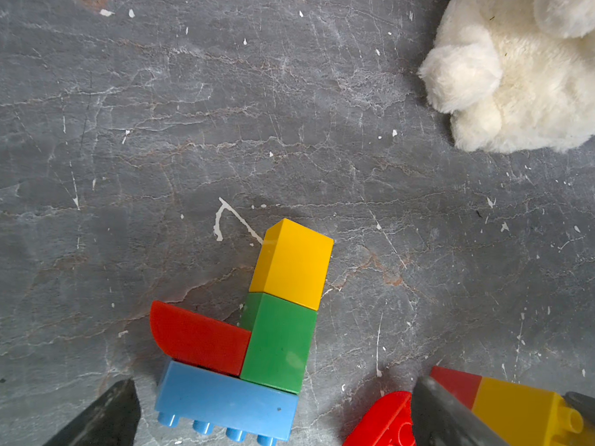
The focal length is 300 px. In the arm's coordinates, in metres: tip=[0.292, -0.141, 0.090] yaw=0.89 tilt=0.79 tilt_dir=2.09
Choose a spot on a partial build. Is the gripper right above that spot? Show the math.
Partial build: at (264, 346)
Going straight down, the gripper lands at: (240, 374)
Gap right in the picture ≈ 0.012 m
Gap up in the picture ≈ 0.011 m
Picture right, in the arm's axes = (cos(yaw), sin(yaw)) = (cos(0.89), sin(0.89)) = (0.629, 0.777)
Picture up, in the arm's axes = (-sin(yaw), cos(yaw)) = (-0.777, 0.629)
Move = gap right * picture right + gap up * picture up = 0.012 * (0.629, 0.777) + 0.011 * (-0.777, 0.629) = (-0.001, 0.016) m
Target = tip + move = (0.292, -0.141) + (-0.001, 0.016) = (0.291, -0.125) m
Distance to move = sqrt((-0.001)^2 + 0.016^2) = 0.016 m
Lined up (within 0.02 m)? 0.016 < 0.02, so yes
